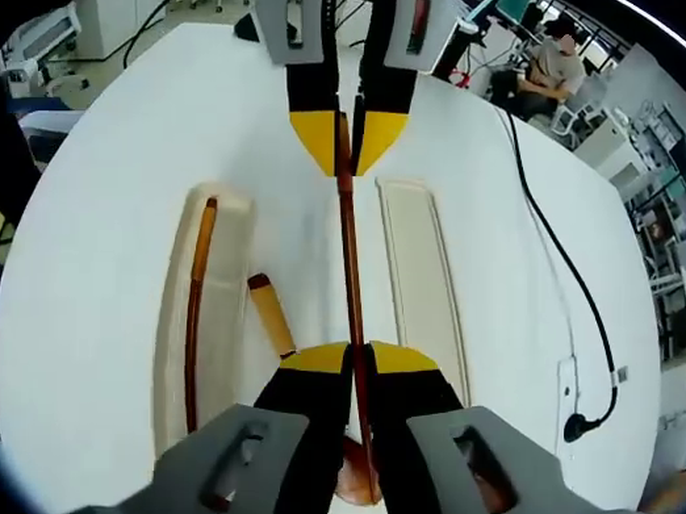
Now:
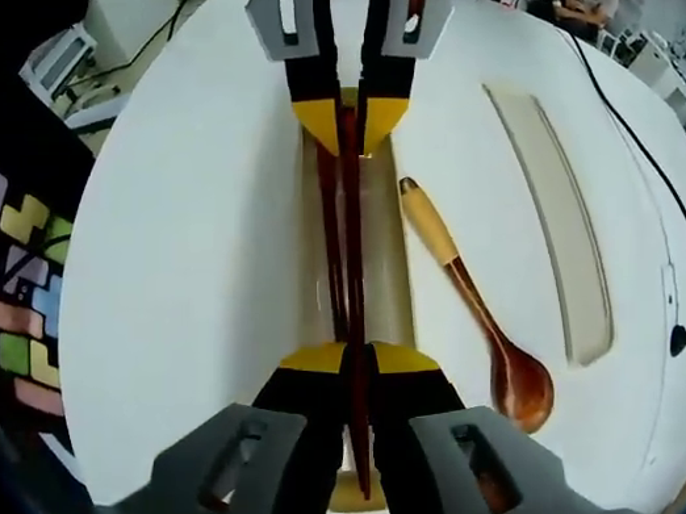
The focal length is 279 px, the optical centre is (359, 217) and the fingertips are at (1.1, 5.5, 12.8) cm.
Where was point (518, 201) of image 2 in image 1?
[380, 302]
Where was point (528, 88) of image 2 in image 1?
[431, 183]
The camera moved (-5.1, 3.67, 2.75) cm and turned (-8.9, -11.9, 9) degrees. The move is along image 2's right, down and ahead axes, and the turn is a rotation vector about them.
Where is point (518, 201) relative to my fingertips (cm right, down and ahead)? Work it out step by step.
Same point in image 1: (380, 302)
Lens distortion: too large to triangulate
Depth: about 16.9 cm
Right of the camera: about 10.9 cm
Down from the camera: about -1.1 cm
Offset = (right, down, depth) - fingertips = (10.9, -1.1, 16.9) - (1.1, 5.5, 12.8) = (9.8, -6.6, 4.1) cm
Would the fingertips close on that exact spot? no
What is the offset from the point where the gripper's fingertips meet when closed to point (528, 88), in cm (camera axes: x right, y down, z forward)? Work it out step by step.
Same point in image 1: (431, 183)
Lens distortion: too large to triangulate
Depth: about 22.1 cm
Right of the camera: about 17.1 cm
Down from the camera: about -13.0 cm
Offset = (right, down, depth) - fingertips = (17.1, -13.0, 22.1) - (1.1, 5.5, 12.8) = (16.0, -18.5, 9.3) cm
Would the fingertips close on that exact spot? no
